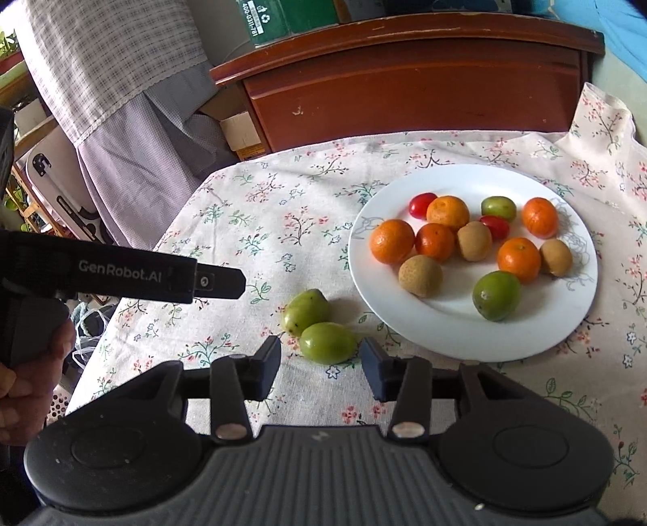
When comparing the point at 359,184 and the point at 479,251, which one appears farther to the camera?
the point at 359,184

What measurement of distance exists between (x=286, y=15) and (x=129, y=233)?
55.9 centimetres

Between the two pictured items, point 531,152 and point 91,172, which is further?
point 91,172

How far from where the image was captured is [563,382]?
0.414ft

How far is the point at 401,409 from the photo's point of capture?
6.6cm

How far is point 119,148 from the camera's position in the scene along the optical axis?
472mm

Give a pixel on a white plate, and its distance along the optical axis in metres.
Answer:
[465,336], 0.164 metres

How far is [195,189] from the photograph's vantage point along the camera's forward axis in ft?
1.812

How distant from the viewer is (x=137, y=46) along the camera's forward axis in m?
0.366

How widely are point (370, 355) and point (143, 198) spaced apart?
2.042 ft

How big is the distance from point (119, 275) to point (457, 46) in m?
0.356

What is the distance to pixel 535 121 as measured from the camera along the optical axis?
263 mm

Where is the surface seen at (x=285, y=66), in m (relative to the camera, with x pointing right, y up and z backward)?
(-0.040, 0.245, -0.297)

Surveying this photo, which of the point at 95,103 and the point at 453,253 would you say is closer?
the point at 453,253

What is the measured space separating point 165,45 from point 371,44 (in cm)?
45.0

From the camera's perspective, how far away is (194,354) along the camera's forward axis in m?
0.227

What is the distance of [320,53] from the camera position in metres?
0.268

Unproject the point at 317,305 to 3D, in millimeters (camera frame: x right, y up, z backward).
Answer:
(-1, -22, -200)
